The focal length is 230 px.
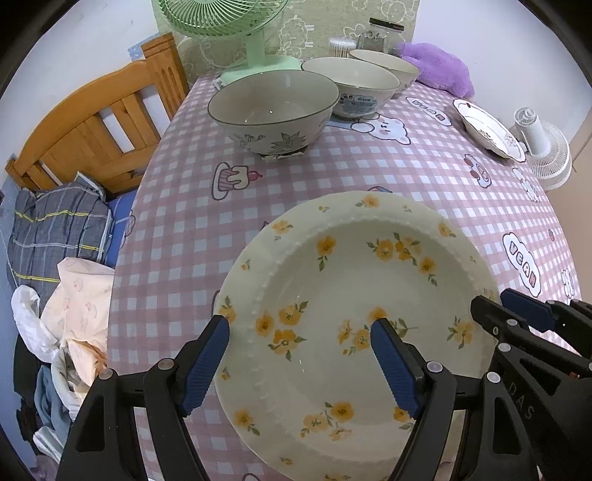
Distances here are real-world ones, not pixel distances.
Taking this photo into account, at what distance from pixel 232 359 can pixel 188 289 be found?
0.084 meters

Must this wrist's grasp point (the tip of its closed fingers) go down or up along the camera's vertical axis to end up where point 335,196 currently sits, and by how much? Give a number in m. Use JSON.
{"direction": "up", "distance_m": 0.077}

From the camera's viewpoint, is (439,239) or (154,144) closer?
(439,239)

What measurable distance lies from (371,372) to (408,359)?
69 millimetres

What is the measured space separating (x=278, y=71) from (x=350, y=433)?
0.332 meters

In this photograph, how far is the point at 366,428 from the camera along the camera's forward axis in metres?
0.110

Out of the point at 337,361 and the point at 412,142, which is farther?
the point at 412,142

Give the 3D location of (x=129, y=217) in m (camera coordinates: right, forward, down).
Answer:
(-0.187, 0.199, -0.046)

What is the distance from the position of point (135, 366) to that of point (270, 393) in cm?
12.7

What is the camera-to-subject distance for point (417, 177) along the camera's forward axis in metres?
0.218

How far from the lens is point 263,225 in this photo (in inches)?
7.55

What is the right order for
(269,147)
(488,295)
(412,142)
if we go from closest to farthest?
(488,295)
(269,147)
(412,142)

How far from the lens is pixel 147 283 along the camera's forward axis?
170mm

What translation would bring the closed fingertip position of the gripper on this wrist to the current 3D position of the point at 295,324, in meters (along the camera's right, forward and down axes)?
(-0.002, 0.010, 0.007)

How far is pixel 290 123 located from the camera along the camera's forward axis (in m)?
0.149

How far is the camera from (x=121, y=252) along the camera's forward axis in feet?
0.596

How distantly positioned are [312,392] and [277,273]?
0.078 meters

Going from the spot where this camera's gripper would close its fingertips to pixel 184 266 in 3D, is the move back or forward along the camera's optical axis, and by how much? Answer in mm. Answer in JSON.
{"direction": "forward", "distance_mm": 46}

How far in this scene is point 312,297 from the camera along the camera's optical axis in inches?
5.83

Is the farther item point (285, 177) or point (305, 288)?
point (285, 177)

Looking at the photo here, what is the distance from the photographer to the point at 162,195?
8.21 inches

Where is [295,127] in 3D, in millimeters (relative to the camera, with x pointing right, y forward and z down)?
(-2, 155, -102)

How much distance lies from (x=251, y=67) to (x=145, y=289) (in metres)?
0.416

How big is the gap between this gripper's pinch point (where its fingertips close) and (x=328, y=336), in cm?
2.8

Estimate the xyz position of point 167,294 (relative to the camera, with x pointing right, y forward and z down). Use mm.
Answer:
(-110, 167, 30)

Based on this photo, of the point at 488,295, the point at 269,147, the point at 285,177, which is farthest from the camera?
the point at 285,177

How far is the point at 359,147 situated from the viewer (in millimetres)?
235
